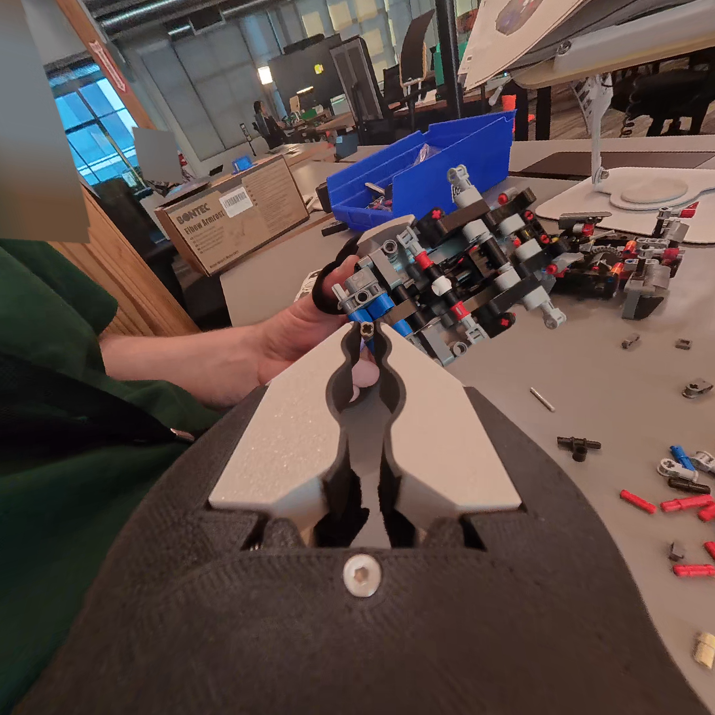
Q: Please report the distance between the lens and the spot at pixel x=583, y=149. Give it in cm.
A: The camera is 57 cm from the spot at pixel x=583, y=149.
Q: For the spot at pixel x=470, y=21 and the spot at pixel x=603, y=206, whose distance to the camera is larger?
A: I think the spot at pixel x=470, y=21.
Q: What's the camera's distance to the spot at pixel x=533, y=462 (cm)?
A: That's 7 cm.
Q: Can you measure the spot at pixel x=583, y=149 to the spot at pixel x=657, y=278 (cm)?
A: Estimated: 49 cm.
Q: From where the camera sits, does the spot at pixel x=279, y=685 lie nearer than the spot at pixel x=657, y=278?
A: yes
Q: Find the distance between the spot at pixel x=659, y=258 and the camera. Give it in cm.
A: About 26 cm.
